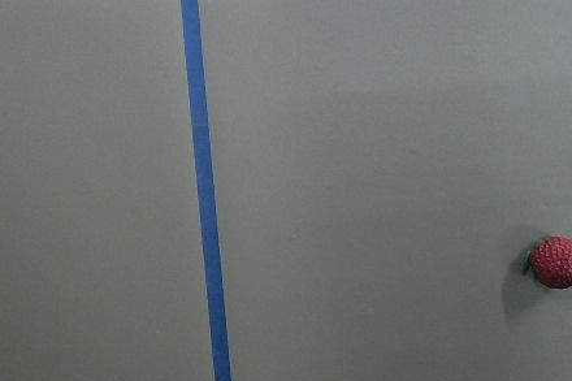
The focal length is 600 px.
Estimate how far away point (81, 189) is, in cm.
34.7
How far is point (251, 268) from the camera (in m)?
0.359
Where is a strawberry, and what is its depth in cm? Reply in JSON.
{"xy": [558, 259], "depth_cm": 34.5}
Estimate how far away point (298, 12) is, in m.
0.350
